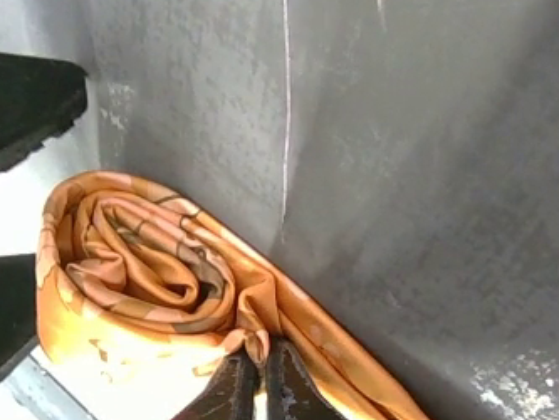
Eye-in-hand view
Prompt: Camera distance of the surface at <294, 153>? I need it in mm. Return JSON.
Response: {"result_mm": 109}

Prompt: What's the depth to the surface at <447, 2>? I need it in mm. Return JSON.
Response: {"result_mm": 76}

Prompt: Which object has the greater depth, the surface at <491, 241> or the surface at <267, 217>? Return JSON.
Response: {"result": "surface at <267, 217>"}

Prompt: Tell me how far into the scene the surface at <91, 316> sits, measured from the camera. I need it in mm. Return JSON.
Response: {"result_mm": 129}

Prompt: What distance separates the surface at <198, 81> from the camera? I need it in mm. Return JSON.
Response: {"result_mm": 115}

